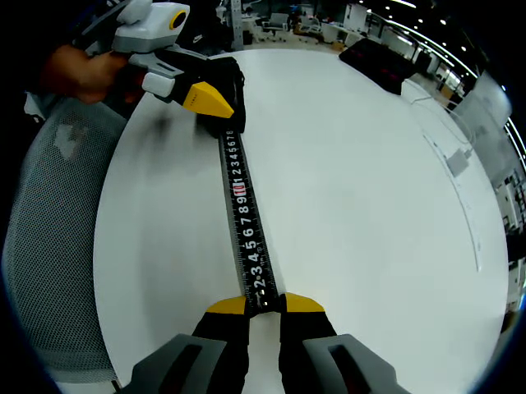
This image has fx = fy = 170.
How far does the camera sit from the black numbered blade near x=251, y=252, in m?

About 0.117 meters.

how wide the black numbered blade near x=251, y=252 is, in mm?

Around 23 millimeters across.

